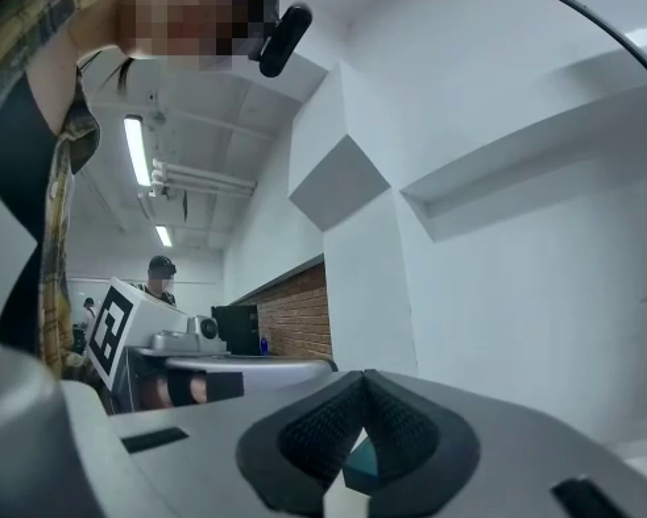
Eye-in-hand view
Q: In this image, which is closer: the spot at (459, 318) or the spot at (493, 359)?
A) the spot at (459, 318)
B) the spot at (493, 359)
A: B
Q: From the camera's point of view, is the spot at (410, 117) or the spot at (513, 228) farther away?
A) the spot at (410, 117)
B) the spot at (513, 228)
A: A
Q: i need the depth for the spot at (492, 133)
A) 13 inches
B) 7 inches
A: A
